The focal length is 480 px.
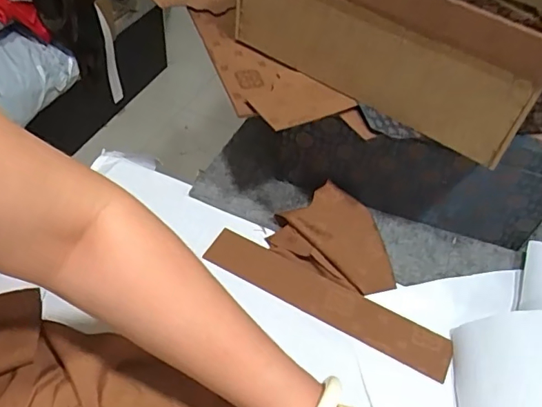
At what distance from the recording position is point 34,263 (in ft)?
1.004

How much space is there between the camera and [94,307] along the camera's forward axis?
13.21 inches

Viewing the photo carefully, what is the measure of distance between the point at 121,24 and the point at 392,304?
6.073 ft

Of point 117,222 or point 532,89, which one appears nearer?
point 117,222

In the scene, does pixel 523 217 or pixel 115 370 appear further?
pixel 523 217

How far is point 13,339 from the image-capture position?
1.397ft

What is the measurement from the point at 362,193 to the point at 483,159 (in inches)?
8.87

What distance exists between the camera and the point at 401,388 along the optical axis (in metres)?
0.562

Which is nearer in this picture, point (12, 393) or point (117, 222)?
point (117, 222)

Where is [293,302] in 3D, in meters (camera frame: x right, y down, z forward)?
(0.028, 0.126, 0.611)

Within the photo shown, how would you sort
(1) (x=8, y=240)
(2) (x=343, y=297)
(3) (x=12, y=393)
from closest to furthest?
(1) (x=8, y=240), (3) (x=12, y=393), (2) (x=343, y=297)

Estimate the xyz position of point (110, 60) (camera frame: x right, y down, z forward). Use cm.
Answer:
(-53.3, -47.5, 159.8)

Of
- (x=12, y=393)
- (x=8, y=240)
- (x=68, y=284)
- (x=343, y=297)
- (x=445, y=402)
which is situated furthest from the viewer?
(x=343, y=297)

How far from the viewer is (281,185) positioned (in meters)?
0.722

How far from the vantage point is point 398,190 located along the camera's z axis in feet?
2.260

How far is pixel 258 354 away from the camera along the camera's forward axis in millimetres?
350

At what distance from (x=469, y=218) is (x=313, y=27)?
1.119 ft

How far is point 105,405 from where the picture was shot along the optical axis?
1.390 ft

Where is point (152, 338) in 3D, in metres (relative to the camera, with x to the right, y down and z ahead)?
(-0.084, 0.095, 0.340)

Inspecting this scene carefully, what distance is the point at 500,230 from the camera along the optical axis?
669 mm

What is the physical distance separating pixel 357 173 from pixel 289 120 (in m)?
0.197

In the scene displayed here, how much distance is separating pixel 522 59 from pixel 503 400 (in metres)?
0.352

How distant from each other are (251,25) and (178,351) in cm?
43.0
